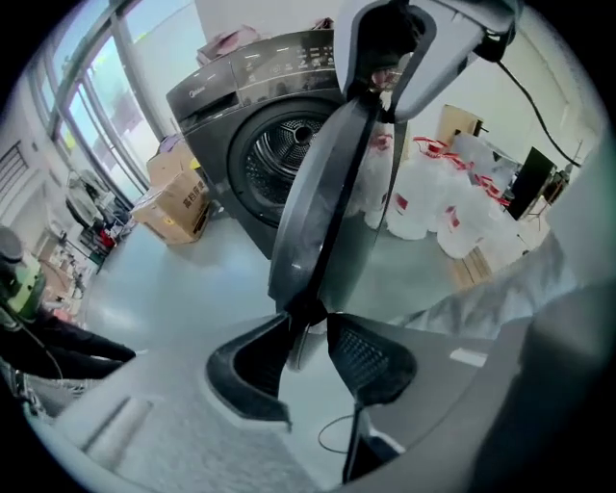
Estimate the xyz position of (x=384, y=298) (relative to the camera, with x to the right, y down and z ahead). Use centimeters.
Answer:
(36.6, 26.2, 63.5)

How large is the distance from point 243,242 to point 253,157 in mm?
712

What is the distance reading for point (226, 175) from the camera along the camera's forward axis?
1.272 feet

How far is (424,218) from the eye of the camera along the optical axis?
25.81 inches

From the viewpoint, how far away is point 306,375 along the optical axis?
0.495 m

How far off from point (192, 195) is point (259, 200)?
94.5cm

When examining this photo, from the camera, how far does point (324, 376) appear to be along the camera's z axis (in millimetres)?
490

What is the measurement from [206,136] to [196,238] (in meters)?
1.036

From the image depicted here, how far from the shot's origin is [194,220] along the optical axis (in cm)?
102.5

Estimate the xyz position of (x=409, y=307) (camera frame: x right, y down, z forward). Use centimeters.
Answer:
(48.8, 30.5, 59.1)

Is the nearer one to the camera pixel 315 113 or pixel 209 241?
pixel 315 113

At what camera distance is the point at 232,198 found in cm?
46.3

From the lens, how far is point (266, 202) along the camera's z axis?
1.757ft

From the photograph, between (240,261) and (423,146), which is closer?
(423,146)

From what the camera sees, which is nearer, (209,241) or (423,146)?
(423,146)

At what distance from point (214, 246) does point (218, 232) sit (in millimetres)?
140

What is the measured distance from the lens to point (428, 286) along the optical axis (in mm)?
625

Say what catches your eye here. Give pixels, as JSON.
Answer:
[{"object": "cardboard box", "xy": [173, 203]}]
